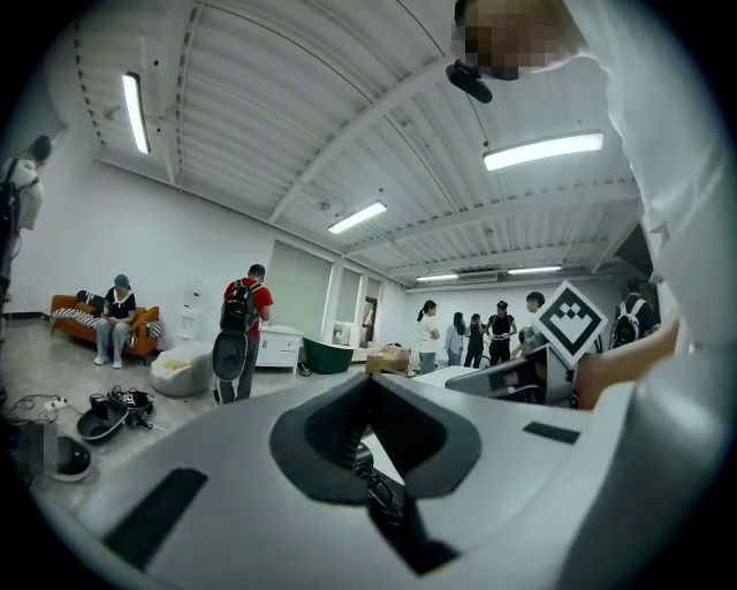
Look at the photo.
farther from viewpoint pixel (357, 242) vs pixel (344, 299):
pixel (344, 299)
pixel (495, 265) camera range:
3.75 metres
range to pixel (215, 294):
2.39 metres
distance from camera to pixel (469, 199):
2.04 metres
pixel (304, 314) distance to camera:
3.64 metres
pixel (470, 236) depth value:
2.89 metres
estimated 3D distance, pixel (344, 299) to pixel (304, 314):
1.16 metres
estimated 3D distance, pixel (470, 236) to pixel (357, 242):
2.35 metres
